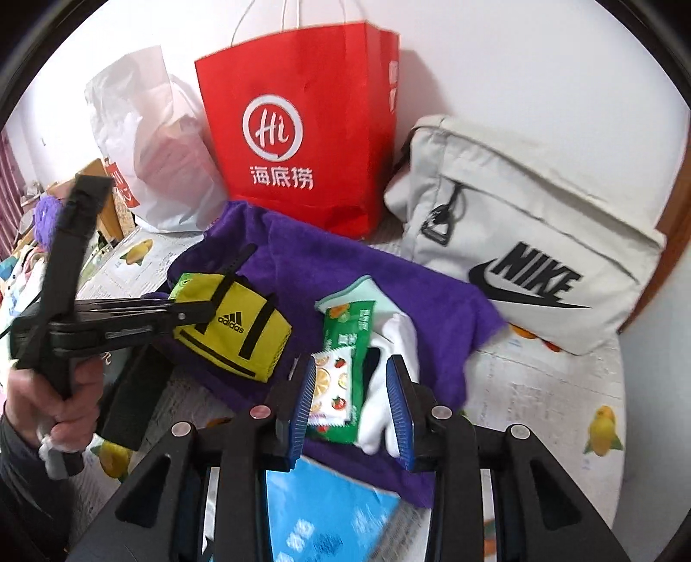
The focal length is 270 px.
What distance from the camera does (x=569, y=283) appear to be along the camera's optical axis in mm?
190

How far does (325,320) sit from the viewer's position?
25.2cm

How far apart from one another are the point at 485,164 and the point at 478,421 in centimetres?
23.2

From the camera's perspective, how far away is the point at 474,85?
0.787 feet

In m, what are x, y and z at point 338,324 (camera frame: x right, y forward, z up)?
(-0.006, 0.236, -0.039)

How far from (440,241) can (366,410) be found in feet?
0.56

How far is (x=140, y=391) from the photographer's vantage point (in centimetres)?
18.0

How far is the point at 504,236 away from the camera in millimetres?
210

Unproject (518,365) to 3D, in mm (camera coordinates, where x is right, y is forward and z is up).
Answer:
(180, 224, -86)

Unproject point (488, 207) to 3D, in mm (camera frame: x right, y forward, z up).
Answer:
(130, 212, 69)

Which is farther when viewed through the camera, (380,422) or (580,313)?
(580,313)

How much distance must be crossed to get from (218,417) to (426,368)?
0.649 feet

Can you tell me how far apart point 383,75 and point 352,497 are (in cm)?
36.1

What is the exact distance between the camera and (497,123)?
0.26 m

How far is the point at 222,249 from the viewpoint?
0.33 m

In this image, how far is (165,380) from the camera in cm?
21.8

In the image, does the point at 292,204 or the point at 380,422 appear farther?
the point at 292,204

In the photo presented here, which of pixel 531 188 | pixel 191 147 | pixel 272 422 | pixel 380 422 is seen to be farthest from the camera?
pixel 191 147

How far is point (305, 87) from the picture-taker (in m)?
0.21

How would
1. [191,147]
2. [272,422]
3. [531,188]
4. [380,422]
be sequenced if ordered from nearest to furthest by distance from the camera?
[272,422] → [380,422] → [531,188] → [191,147]

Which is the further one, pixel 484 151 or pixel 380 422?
pixel 484 151

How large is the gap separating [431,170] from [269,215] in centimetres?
21.2

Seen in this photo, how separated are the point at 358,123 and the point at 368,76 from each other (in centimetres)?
5.2
